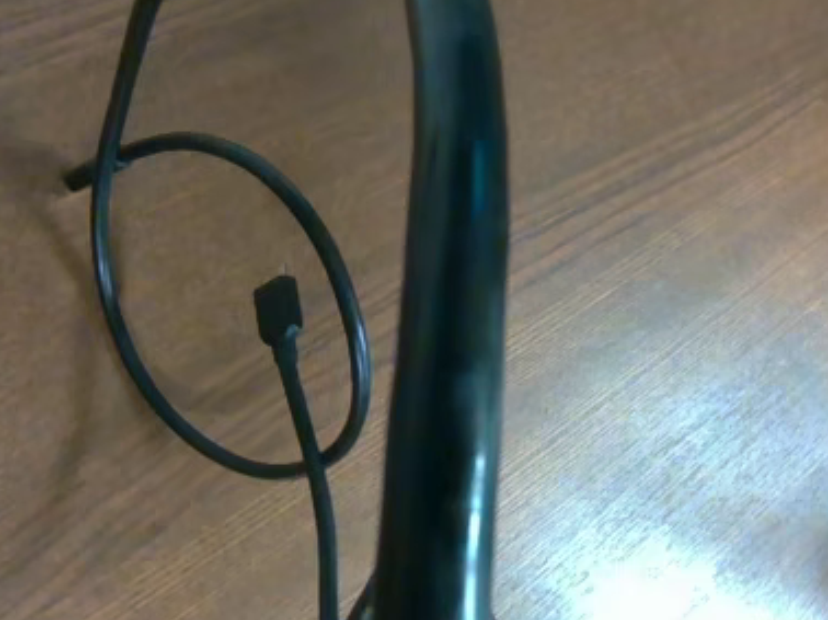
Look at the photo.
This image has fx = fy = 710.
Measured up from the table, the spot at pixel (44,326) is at 0 millimeters.
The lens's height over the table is 288 millimeters.
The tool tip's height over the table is 197 millimeters.
